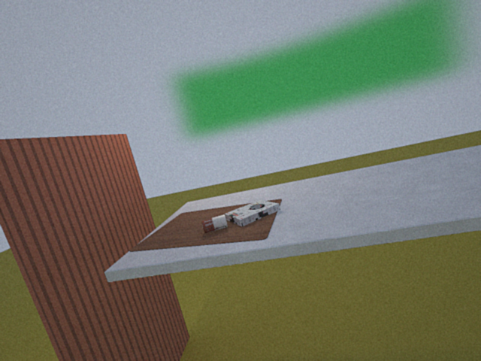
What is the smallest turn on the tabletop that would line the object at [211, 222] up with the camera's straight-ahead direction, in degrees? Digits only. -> 83
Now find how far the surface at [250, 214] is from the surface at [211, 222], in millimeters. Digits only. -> 102
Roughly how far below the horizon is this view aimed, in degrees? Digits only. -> 10
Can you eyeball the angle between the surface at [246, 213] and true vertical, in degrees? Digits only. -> 87
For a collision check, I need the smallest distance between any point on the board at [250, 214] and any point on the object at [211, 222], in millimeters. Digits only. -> 17
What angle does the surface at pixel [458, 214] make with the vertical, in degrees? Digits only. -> 89
